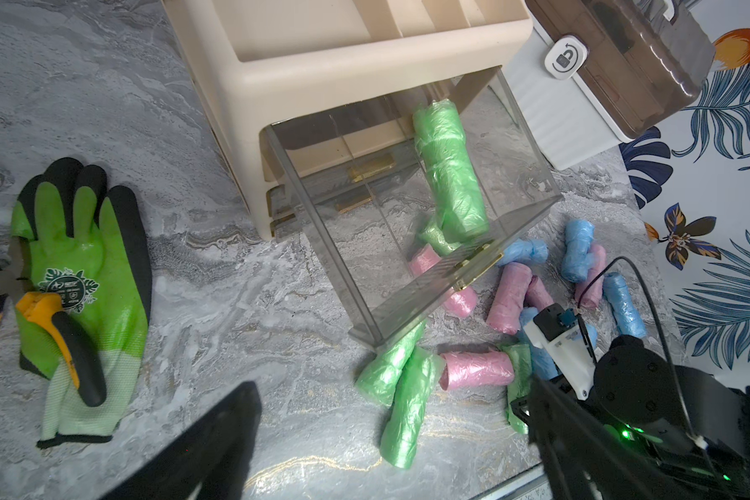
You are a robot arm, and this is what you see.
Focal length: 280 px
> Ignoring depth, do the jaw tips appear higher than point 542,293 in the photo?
No
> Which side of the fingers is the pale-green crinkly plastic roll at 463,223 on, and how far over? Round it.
5 cm to the right
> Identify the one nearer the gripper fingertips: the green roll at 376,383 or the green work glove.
The green roll
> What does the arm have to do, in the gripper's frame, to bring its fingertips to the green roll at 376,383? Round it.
2 cm to the left / 19 cm down / 15 cm forward
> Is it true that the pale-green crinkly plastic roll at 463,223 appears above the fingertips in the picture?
Yes
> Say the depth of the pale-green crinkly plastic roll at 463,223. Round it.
22 cm
